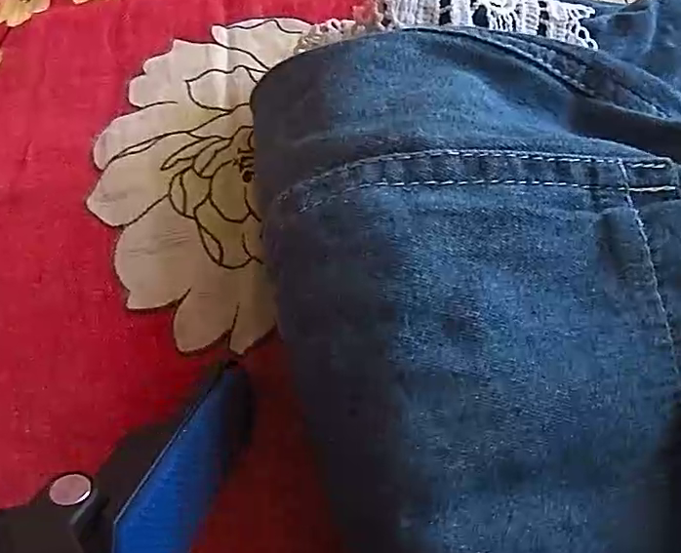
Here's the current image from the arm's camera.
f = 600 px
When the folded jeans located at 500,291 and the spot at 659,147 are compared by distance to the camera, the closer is the folded jeans located at 500,291.
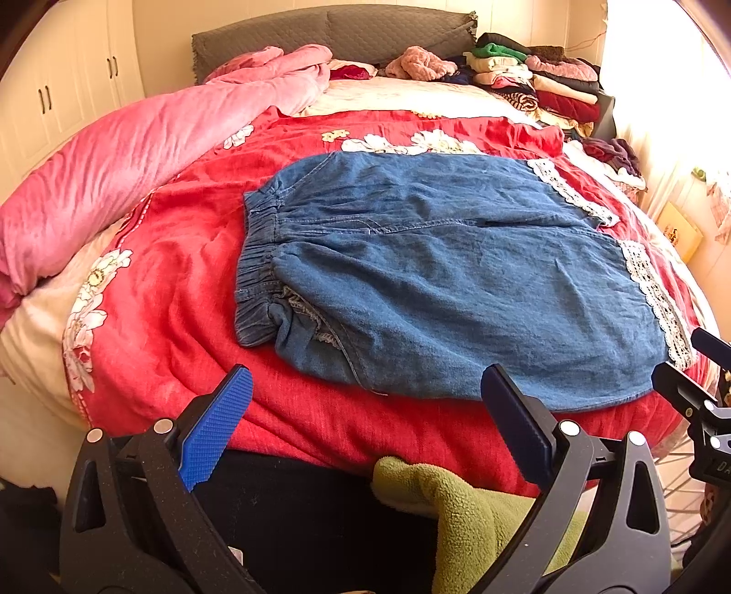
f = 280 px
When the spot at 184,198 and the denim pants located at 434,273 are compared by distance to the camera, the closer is the denim pants located at 434,273.
